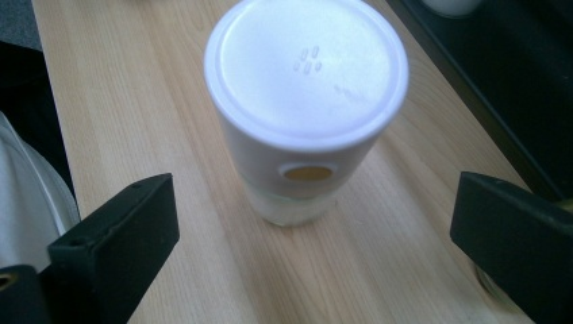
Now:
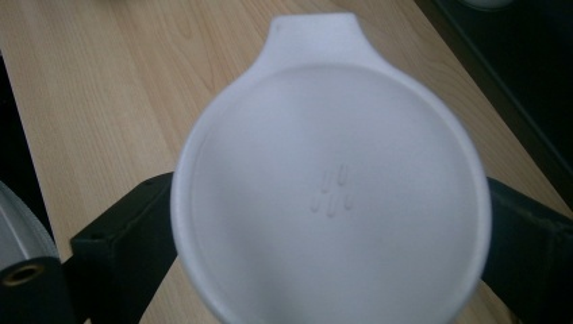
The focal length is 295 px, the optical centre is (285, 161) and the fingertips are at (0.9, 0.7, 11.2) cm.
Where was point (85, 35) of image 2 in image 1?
[112, 24]
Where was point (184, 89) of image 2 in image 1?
[195, 70]
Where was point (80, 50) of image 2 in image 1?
[107, 36]
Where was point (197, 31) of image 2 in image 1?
[209, 25]
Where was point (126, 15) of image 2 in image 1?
[148, 10]
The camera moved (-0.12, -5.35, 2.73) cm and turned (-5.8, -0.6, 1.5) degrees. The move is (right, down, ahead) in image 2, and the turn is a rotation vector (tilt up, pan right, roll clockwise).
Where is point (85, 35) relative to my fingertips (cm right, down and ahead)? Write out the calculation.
Match in image 1: (112, 24)
Lens distortion: small
Without the rotation = (112, 24) rotated by (5.8, 0.6, -1.5) degrees = (103, -8)
Shift in y = -8 - 35 = -43 px
Pixels from centre = -8 - 161 = -169 px
Depth = (focal length * move down - pixels from centre * move ahead) / shift = (295 * (-5.35) - (-169) * 2.73) / (-43) = (-1578.25 - (-461.37)) / (-43) = -1116.88 / (-43) = 26.0 cm
Right of the camera ~ -17.9 cm
Down from the camera ~ -11.2 cm
Offset = (right, down, depth) - fingertips = (-17.9, -11.2, 26.0) - (0.9, 0.7, 11.2) = (-18.8, -11.9, 14.8) cm
Is that point where the fingertips would close? no
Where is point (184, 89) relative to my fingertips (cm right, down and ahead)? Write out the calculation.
Match in image 1: (195, 70)
Lens distortion: small
Without the rotation = (195, 70) rotated by (5.8, 0.6, -1.5) degrees = (192, 39)
Shift in y = 39 - 89 = -50 px
Pixels from centre = 39 - 161 = -122 px
Depth = (focal length * move down - pixels from centre * move ahead) / shift = (295 * (-5.35) - (-122) * 2.73) / (-50) = (-1578.25 - (-333.06)) / (-50) = -1245.19 / (-50) = 24.9 cm
Right of the camera = (x - centre x) * depth / focal length = (184 - 285) * 24.9 / 295 = -8.5 cm
Down from the camera = (y - centre y) * depth / focal length = (89 - 161) * 24.9 / 295 = -6.1 cm
Offset = (right, down, depth) - fingertips = (-8.5, -6.1, 24.9) - (0.9, 0.7, 11.2) = (-9.4, -6.8, 13.7) cm
Is that point where the fingertips would close? no
